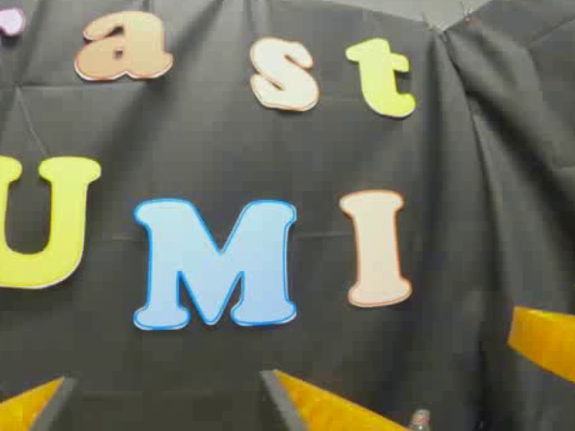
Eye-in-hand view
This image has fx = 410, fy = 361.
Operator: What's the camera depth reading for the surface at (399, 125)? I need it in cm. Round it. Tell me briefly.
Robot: About 108 centimeters.
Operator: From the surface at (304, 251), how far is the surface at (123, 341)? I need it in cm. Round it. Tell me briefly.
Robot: Roughly 48 centimeters in a straight line.
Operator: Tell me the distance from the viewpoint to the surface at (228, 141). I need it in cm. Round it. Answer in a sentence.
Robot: The surface at (228, 141) sits about 93 centimeters away.
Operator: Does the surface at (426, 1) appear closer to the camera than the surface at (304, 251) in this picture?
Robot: Nope
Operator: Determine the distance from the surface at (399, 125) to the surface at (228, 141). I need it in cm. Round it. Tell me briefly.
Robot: Around 50 centimeters.
